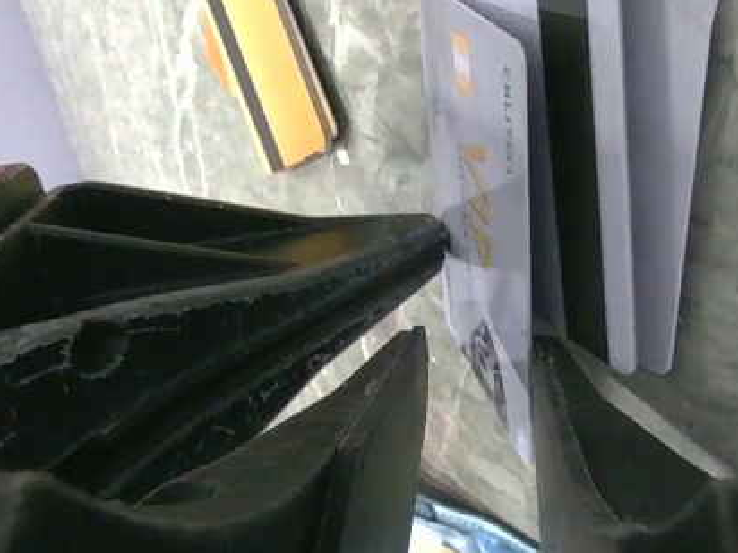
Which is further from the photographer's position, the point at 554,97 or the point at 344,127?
the point at 344,127

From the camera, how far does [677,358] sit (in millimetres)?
126

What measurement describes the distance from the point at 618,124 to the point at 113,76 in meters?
0.38

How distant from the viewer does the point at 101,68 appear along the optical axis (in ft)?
1.52

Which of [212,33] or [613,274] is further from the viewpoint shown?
[212,33]

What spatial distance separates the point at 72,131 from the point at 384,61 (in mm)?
540

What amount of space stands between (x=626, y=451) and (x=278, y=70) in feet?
0.53

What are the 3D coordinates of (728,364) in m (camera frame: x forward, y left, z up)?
(0.116, -0.057, -0.014)

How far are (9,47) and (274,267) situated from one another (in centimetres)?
61.1

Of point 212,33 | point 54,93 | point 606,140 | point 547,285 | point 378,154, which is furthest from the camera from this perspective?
point 54,93

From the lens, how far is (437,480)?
0.24 meters

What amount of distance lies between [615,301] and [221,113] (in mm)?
208

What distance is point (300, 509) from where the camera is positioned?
0.07 m

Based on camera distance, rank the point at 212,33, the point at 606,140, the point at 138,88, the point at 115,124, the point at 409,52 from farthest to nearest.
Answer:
1. the point at 115,124
2. the point at 138,88
3. the point at 212,33
4. the point at 409,52
5. the point at 606,140

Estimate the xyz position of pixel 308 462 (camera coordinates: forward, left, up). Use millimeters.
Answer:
(86, 6, -20)

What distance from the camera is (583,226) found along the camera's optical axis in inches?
4.88

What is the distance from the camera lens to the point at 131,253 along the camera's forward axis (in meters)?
0.15

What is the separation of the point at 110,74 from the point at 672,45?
0.40 m

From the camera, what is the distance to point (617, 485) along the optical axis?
0.07m

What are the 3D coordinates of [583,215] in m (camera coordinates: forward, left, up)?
(0.123, -0.035, 0.010)

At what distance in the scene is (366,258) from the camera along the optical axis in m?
0.15

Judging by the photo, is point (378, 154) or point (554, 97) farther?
point (378, 154)

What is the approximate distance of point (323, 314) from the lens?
0.498ft
